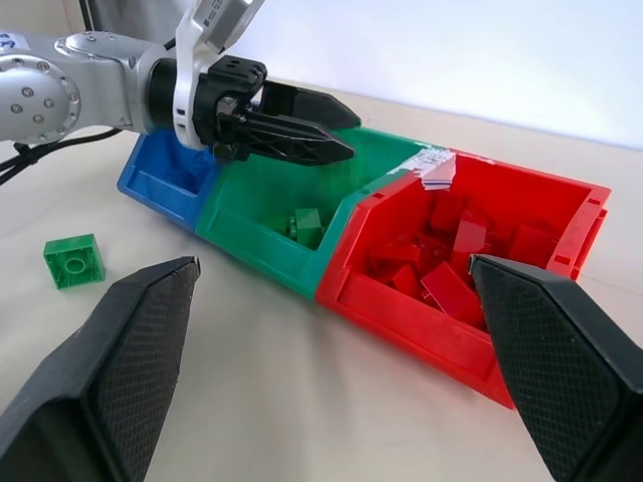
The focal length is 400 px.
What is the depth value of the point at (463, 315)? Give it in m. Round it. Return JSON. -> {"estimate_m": 0.23}
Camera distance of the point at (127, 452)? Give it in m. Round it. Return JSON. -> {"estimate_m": 0.06}
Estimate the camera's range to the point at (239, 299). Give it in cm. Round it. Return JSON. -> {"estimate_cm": 29}
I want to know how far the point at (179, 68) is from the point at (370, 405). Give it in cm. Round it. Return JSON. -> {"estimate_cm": 22}
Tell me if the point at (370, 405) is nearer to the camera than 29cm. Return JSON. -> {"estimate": true}
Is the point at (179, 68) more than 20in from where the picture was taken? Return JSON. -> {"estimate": false}
